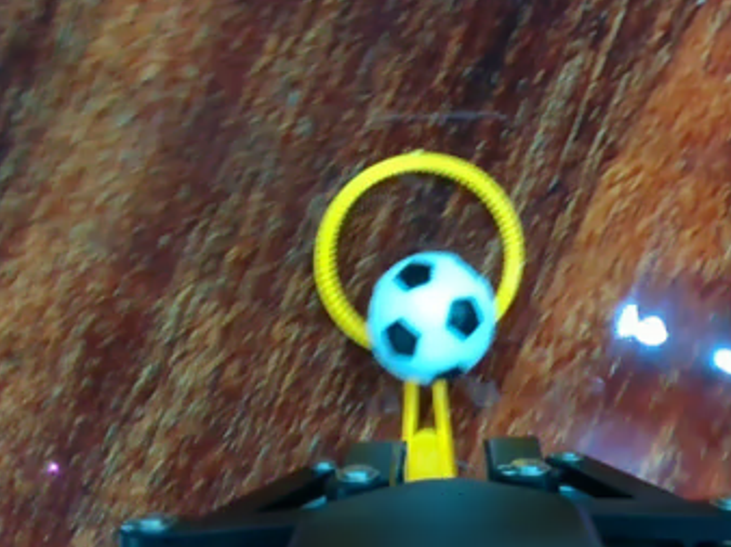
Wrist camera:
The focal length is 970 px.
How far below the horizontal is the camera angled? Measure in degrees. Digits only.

82

